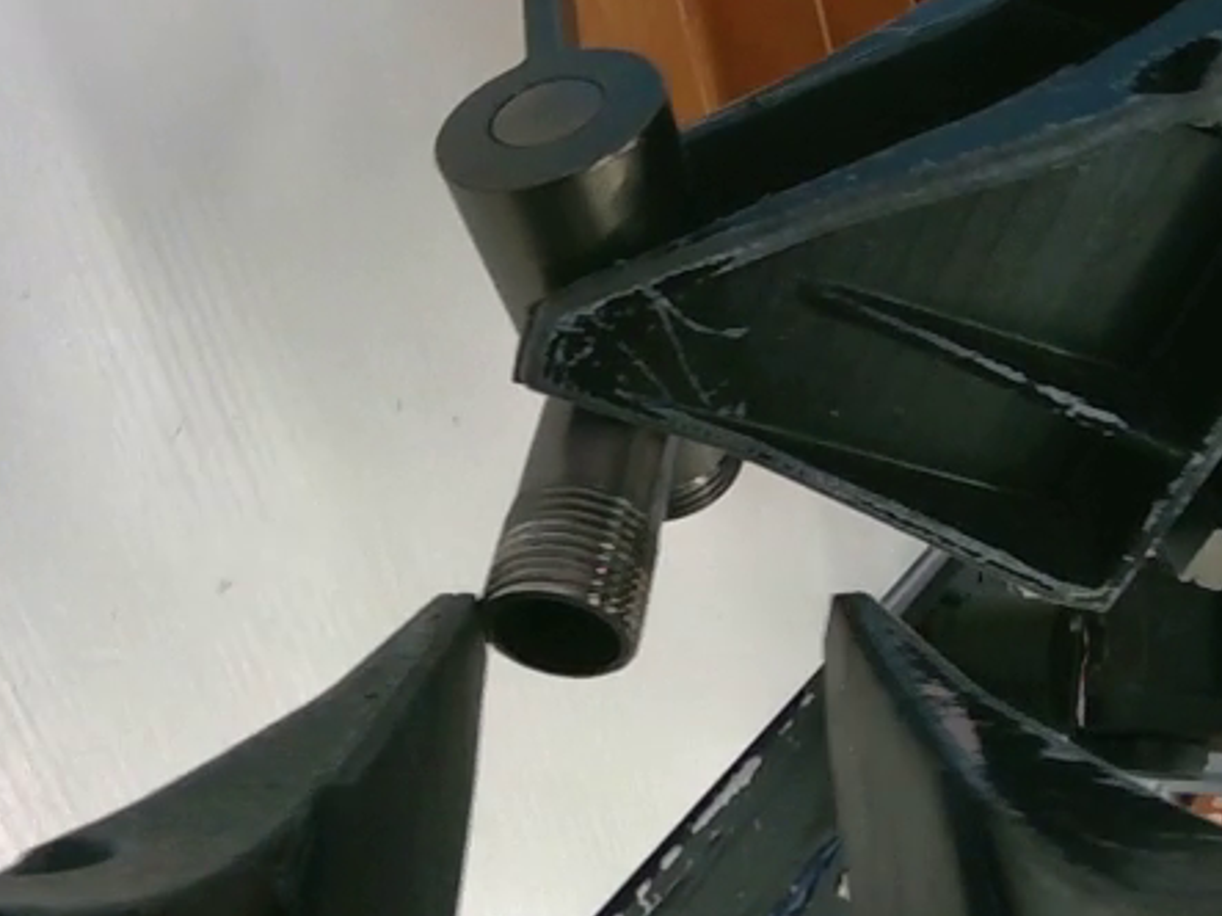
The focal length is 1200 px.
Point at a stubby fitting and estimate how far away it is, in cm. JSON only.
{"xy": [566, 600], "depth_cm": 14.1}
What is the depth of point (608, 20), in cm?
37.0
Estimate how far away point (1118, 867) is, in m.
0.067
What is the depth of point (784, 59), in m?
0.436
